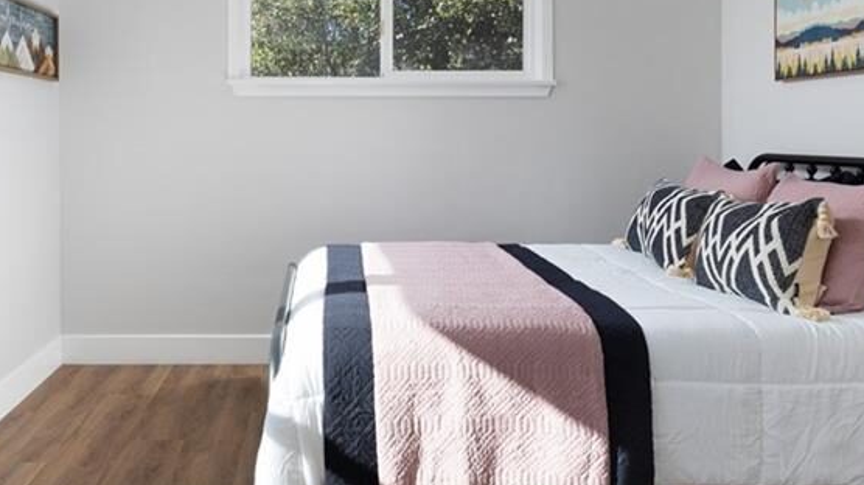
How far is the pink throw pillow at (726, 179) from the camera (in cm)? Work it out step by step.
Edges: (686, 176), (776, 184)
Actual span: about 35.4 cm
Apparent span = sqrt((776 - 686)^2 + (184 - 176)^2) = 90 px
Focal length: about 720 px
Distance from the camera = focal length * actual span / apparent span = 720 * 35.4 / 90 = 283.2 cm
